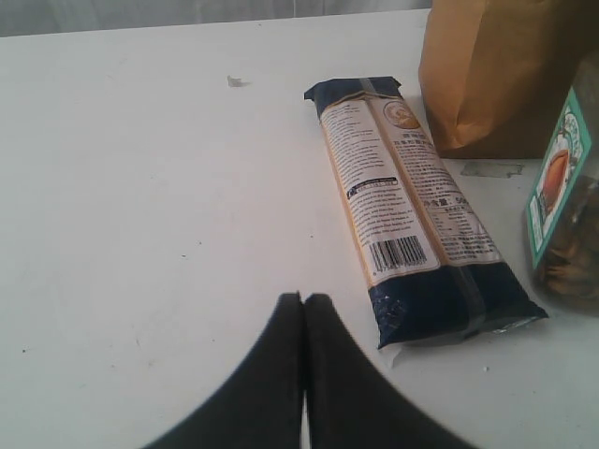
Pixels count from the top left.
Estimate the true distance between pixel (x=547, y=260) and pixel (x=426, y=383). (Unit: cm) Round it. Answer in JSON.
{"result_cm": 10}
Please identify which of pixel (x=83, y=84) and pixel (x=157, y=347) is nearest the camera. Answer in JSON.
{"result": "pixel (x=157, y=347)"}
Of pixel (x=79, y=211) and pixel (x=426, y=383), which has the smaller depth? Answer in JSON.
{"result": "pixel (x=426, y=383)"}
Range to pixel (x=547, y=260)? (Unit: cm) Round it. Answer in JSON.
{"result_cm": 27}
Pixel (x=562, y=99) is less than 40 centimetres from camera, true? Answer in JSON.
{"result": true}
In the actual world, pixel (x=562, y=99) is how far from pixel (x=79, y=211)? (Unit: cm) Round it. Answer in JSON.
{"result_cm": 37}
